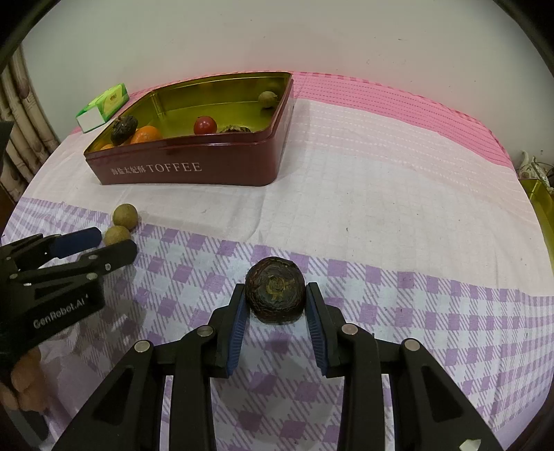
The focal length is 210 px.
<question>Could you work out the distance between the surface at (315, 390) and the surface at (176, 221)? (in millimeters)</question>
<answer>159</answer>
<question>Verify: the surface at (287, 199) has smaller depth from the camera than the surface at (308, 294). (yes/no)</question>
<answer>no</answer>
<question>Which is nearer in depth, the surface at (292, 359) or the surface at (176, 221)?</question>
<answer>surface at (292, 359)</answer>
